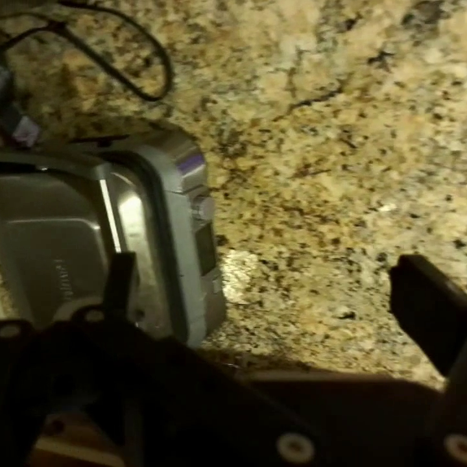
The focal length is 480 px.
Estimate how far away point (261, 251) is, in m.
0.631
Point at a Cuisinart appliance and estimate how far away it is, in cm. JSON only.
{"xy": [111, 206], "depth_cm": 44.0}
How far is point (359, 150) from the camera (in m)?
0.528
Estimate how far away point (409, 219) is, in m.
0.541
